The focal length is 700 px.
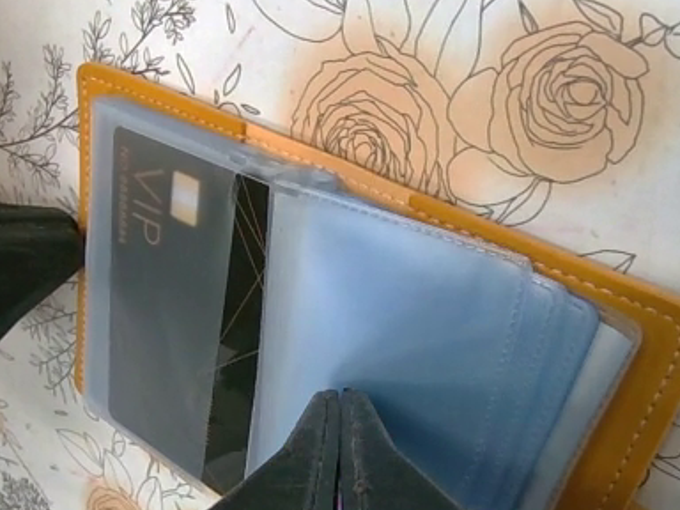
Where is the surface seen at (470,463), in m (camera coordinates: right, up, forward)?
(0.026, -0.041, 0.135)

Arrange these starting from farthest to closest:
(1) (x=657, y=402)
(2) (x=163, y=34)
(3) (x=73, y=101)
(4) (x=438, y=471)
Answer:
(3) (x=73, y=101), (2) (x=163, y=34), (4) (x=438, y=471), (1) (x=657, y=402)

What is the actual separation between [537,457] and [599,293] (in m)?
0.033

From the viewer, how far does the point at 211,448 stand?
0.582ft

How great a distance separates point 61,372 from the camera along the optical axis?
0.766 feet

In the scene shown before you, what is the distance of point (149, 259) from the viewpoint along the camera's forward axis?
175 millimetres

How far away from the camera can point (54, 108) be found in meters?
0.200

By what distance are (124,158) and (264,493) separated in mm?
109

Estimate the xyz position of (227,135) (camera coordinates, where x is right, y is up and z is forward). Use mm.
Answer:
(-25, 27, 160)

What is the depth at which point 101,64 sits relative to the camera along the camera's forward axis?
182mm

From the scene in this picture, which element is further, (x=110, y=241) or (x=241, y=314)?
(x=110, y=241)

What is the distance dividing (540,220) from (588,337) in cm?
2.3

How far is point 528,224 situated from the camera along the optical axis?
0.416 feet

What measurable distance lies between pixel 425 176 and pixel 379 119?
0.015 metres

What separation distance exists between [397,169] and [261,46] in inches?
1.63

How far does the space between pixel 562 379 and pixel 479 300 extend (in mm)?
20

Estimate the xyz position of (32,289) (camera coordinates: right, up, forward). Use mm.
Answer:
(-85, -10, 193)

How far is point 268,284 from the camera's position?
6.01 inches

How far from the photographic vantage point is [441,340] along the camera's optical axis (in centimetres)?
13.2

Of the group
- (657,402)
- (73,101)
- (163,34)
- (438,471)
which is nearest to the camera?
(657,402)

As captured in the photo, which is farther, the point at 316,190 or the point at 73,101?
the point at 73,101

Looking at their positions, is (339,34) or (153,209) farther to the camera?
(153,209)

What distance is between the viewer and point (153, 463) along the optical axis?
8.47 inches
